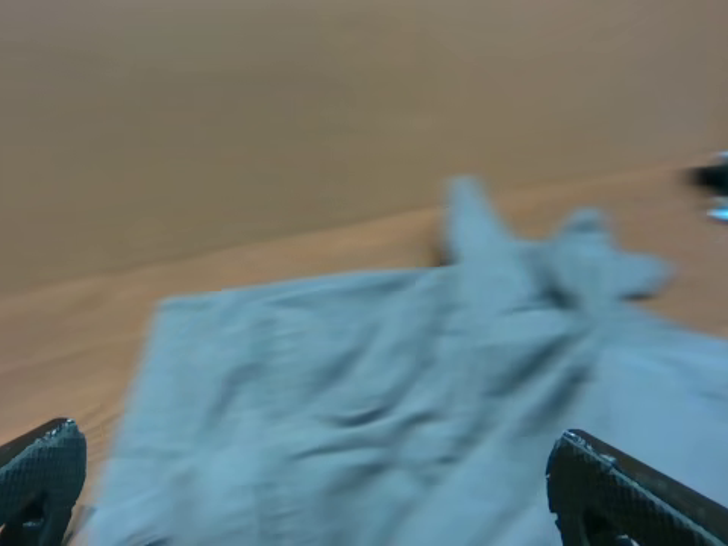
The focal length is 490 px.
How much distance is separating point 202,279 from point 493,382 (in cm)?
34.3

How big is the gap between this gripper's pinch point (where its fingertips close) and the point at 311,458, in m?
0.23

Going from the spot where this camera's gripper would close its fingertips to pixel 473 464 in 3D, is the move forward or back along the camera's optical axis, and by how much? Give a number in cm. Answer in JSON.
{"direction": "forward", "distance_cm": 20.7}

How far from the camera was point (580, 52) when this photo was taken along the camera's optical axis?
69.7cm

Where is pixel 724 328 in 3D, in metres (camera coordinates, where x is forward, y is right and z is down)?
(0.427, 0.293, 0.045)

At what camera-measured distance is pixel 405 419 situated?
321mm

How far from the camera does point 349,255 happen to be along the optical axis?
57.6 centimetres

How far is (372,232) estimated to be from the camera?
0.63 metres

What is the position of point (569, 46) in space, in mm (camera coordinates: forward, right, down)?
(685, 274, -305)

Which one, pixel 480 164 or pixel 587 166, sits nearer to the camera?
pixel 480 164

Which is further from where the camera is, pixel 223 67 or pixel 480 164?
pixel 480 164

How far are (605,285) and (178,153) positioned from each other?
46.5 centimetres

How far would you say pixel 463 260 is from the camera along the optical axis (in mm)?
433

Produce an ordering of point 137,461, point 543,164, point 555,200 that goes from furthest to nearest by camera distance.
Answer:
point 543,164 > point 555,200 > point 137,461

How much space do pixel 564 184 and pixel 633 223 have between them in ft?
0.51

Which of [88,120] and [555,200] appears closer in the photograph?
[88,120]

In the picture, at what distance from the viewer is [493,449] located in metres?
0.31

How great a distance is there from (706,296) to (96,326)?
57.2 centimetres

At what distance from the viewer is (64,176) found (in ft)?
1.64

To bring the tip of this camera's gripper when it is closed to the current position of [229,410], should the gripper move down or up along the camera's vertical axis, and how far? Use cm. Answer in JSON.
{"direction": "down", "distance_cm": 6.7}

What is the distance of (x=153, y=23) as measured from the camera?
18.57 inches

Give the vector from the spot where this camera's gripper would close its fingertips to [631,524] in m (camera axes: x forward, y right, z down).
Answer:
(-0.019, 0.049, 0.003)

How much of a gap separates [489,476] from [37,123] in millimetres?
515

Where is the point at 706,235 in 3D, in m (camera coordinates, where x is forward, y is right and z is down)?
(0.581, 0.380, -0.041)

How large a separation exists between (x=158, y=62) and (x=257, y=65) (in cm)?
10.3

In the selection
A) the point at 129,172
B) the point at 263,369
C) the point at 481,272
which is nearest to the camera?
the point at 263,369

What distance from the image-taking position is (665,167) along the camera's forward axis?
800 millimetres
